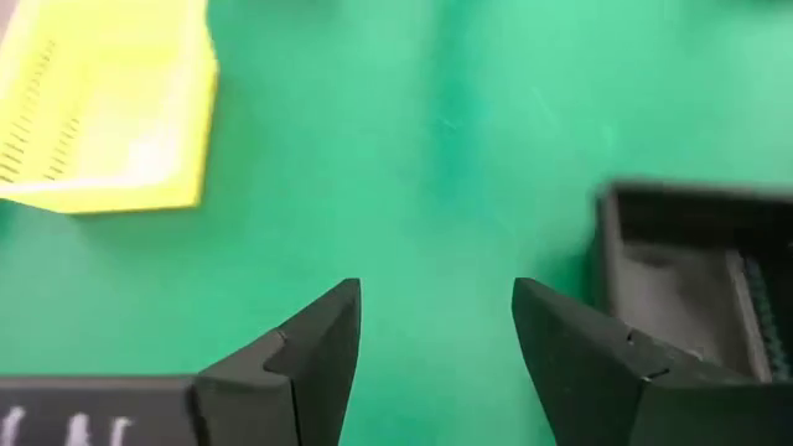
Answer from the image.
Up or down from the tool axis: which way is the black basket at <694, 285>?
down
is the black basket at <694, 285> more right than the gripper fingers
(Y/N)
Y
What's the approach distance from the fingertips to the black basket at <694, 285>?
~11.9 centimetres
